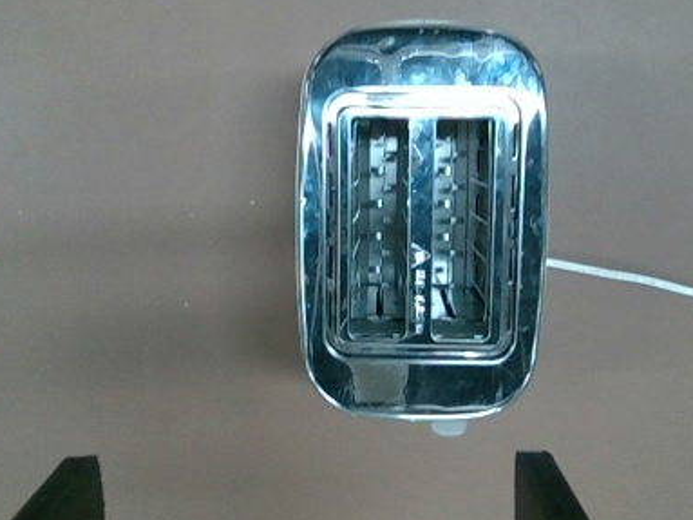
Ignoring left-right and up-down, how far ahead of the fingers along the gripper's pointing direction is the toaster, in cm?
27 centimeters.
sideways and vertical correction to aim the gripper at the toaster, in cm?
Right: 6 centimeters, up: 1 centimeter.
